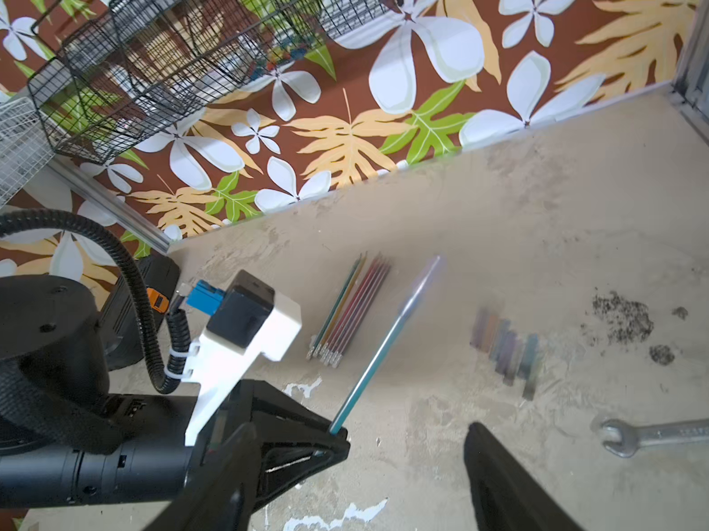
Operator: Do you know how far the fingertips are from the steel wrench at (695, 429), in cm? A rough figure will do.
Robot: 34
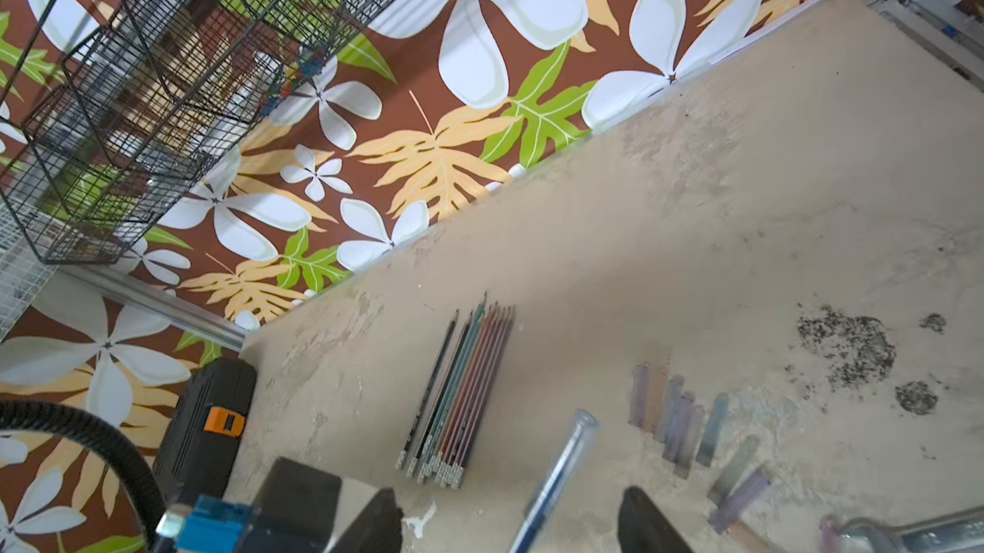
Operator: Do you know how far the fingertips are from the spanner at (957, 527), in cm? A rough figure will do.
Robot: 27
